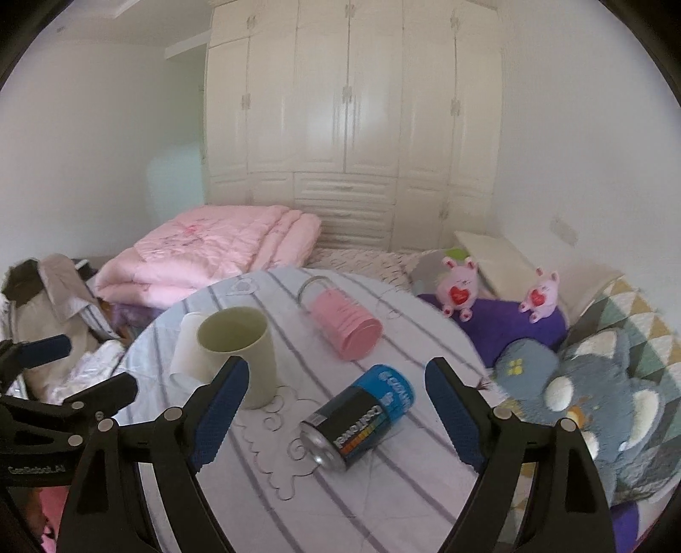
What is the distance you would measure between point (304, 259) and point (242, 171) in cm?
122.5

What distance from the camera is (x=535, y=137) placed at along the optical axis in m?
1.017

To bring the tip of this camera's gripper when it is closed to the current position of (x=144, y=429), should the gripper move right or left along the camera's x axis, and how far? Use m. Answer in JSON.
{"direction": "left", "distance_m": 0.064}

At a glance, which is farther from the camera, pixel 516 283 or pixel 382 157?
pixel 382 157

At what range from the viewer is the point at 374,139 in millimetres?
1659

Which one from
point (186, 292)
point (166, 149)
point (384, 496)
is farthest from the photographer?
point (166, 149)

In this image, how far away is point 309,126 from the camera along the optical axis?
1661mm

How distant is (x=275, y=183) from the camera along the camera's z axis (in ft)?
6.317

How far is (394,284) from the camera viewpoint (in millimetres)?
1325

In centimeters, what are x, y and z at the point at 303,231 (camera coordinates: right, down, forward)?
(-17.5, -33.1, 141.1)

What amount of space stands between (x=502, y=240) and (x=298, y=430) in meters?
1.809

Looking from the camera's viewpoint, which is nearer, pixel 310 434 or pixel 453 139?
pixel 310 434

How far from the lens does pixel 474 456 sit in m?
0.060

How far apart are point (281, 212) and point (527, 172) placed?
1578 mm

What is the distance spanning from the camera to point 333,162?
1.788 m

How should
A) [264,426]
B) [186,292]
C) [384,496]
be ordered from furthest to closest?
1. [186,292]
2. [264,426]
3. [384,496]

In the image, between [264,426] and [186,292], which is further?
[186,292]

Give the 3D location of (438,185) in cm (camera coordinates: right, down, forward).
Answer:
(77.4, -79.8, 176.1)

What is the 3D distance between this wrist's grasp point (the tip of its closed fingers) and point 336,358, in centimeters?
22.9

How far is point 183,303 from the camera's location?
44.0 centimetres

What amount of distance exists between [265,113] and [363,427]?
2.127 m

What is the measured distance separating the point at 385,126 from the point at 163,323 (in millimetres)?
1852

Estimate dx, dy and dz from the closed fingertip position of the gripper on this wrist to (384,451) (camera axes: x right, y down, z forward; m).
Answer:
(0.050, 0.129, 0.105)

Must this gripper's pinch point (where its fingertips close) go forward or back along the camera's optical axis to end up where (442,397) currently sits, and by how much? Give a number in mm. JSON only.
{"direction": "back", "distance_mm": 38}

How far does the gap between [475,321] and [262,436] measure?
2.104 ft

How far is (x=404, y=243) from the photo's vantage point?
203.8 centimetres

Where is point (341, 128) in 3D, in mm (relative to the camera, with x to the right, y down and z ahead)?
(43, -1184, 1645)
